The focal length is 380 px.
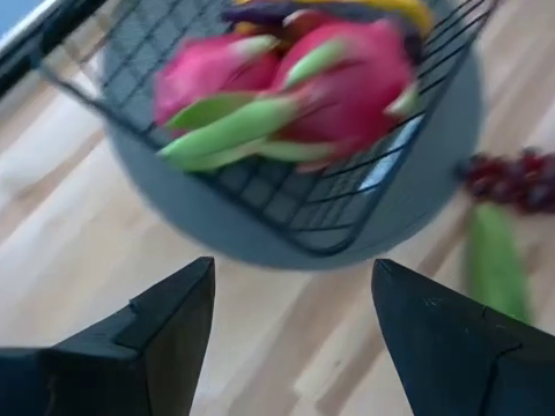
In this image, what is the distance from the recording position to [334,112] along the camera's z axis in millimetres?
220

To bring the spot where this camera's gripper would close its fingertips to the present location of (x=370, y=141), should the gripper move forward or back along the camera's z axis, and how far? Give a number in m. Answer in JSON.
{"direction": "forward", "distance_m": 0.133}

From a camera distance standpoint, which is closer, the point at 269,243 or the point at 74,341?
the point at 74,341

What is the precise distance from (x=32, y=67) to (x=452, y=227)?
0.41m

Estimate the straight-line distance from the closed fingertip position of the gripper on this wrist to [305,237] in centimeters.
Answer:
22.3

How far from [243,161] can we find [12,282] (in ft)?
0.72

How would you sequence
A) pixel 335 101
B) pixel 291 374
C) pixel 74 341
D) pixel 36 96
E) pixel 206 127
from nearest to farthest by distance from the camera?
1. pixel 74 341
2. pixel 206 127
3. pixel 335 101
4. pixel 291 374
5. pixel 36 96

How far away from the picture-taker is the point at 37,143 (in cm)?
32.6

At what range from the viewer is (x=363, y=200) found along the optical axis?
1.124 ft

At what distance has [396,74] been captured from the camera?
22.5cm

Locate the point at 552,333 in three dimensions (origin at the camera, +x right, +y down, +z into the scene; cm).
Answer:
(24.5, 11.2, 33.6)

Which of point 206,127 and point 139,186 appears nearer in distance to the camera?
point 206,127

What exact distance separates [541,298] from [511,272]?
65 millimetres

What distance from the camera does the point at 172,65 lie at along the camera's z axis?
268mm

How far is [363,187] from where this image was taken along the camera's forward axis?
34.5cm

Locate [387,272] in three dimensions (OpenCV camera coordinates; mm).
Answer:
(28, 17, 97)

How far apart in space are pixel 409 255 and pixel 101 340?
12.43 inches

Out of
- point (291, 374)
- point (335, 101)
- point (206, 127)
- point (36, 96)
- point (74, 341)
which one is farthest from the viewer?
point (36, 96)

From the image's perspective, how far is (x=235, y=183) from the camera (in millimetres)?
336

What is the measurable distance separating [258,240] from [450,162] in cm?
19.7

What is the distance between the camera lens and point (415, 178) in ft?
1.15

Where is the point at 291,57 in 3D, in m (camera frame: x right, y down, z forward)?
(0.009, -0.096, 0.240)

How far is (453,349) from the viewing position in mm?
71

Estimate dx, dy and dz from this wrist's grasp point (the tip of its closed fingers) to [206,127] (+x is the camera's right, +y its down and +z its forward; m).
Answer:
(-0.044, -0.062, 0.084)

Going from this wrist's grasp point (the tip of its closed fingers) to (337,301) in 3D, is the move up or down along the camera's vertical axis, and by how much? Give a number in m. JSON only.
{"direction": "down", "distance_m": 0.060}

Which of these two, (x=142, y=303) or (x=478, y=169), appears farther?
(x=478, y=169)

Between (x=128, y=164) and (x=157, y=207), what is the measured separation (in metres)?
0.05
